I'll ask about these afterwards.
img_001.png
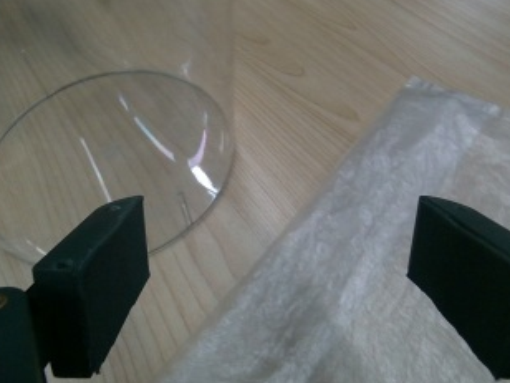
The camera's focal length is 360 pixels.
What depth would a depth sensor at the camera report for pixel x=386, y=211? 18.1 cm
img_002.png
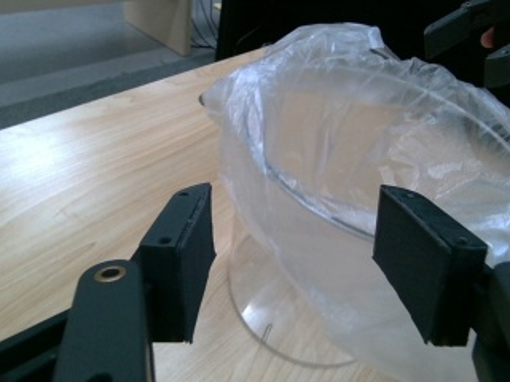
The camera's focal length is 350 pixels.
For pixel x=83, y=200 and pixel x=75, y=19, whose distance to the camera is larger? Pixel x=75, y=19
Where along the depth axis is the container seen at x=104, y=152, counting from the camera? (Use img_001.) 20.6 cm
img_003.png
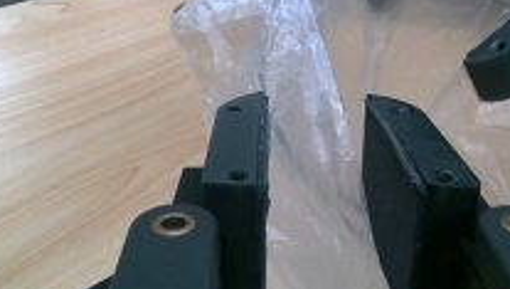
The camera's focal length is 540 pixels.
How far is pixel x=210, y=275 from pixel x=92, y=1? 41.3 cm
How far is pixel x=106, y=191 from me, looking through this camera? 30.2 cm
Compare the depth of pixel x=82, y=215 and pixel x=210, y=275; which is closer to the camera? Pixel x=210, y=275
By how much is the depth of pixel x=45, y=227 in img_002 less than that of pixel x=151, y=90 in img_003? 7.5 cm
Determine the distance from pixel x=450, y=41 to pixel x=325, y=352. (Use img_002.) 27.0 cm
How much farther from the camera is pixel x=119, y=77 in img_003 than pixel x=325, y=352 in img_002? 11.4 cm
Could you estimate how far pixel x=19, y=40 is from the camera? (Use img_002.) 178.8 cm
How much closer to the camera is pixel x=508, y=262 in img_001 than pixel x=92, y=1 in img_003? 36.8 cm
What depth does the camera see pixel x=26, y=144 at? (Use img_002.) 36.1 cm
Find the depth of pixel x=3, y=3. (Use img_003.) 149.5 cm
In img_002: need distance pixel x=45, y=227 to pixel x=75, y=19 224.6 cm
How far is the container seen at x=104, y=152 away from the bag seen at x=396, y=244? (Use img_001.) 16.5 cm
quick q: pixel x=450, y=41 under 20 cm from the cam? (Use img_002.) No
